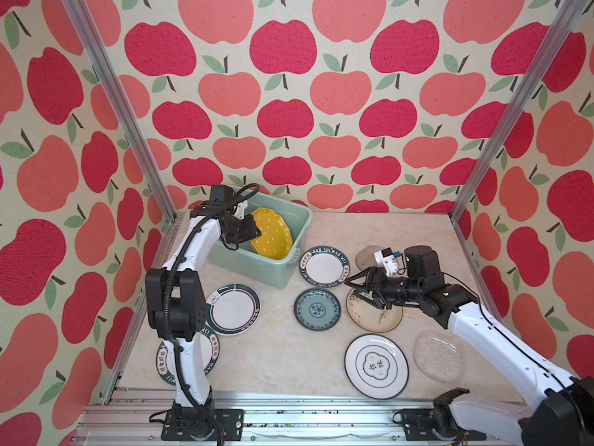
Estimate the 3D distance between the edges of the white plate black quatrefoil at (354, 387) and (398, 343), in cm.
18.2
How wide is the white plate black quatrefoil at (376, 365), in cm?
18.2
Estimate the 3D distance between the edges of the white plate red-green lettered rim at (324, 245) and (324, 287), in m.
0.173
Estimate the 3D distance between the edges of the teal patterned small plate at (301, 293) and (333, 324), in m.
0.144
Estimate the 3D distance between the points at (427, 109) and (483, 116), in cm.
18.5
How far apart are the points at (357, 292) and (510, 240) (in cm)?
57.0
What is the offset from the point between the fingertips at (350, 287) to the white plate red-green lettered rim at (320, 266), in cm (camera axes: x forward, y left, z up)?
29.9, 5.2, 3.0
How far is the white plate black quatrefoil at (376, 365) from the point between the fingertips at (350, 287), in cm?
25.8
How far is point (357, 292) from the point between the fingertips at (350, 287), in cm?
2.9
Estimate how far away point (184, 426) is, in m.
0.693
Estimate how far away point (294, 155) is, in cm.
107.0
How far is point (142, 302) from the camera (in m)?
1.036
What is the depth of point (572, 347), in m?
0.738
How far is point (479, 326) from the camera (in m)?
0.516
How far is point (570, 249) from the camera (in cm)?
74.2
